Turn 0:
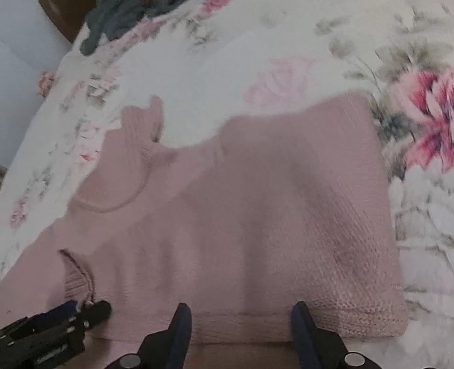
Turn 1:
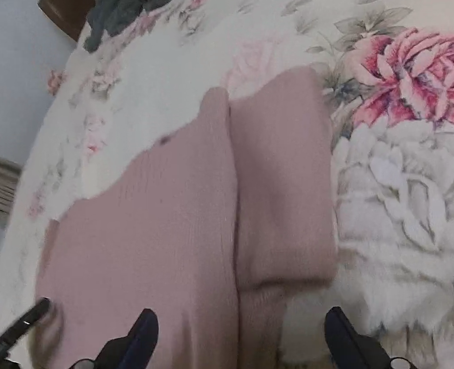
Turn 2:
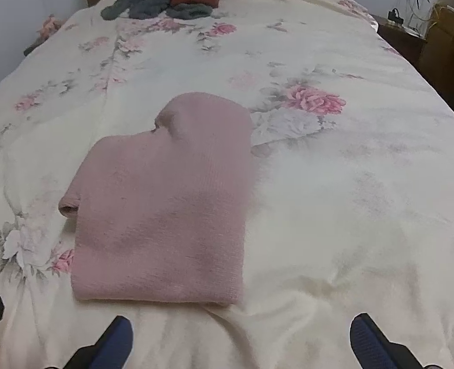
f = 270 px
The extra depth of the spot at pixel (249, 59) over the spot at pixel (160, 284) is 39.0 centimeters.
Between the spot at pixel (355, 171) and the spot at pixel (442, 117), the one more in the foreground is the spot at pixel (355, 171).
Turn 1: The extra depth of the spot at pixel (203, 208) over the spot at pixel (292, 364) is 8.0 centimeters.
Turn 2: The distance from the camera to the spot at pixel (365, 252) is 30.3 centimeters.
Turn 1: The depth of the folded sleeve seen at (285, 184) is 14.5 centimeters.
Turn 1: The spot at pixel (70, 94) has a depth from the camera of 88.9 centimeters.
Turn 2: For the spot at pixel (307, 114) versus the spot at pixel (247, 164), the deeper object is the spot at pixel (307, 114).
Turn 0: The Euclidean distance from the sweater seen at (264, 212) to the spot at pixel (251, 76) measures 17.1 centimeters.
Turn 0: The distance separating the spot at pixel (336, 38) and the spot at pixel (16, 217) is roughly 75.3 centimeters.
